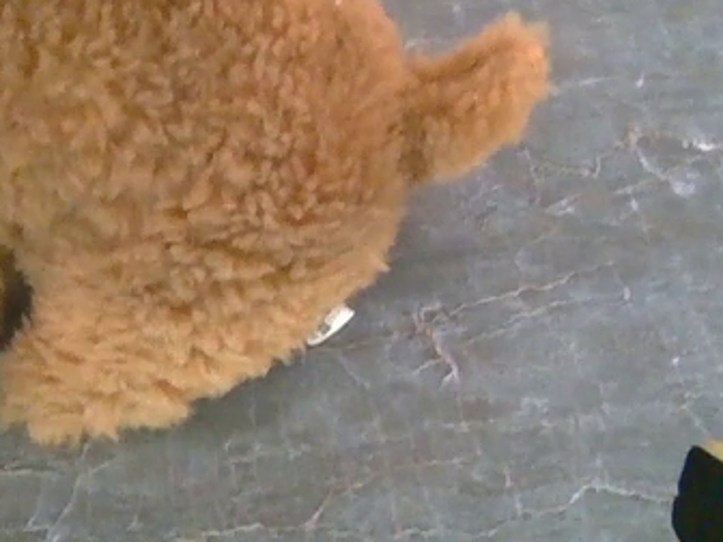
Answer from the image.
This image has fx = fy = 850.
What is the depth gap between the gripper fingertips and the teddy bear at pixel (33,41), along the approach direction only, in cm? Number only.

7.1

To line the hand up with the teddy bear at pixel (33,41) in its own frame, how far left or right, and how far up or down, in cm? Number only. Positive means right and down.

(-3.9, -3.0)

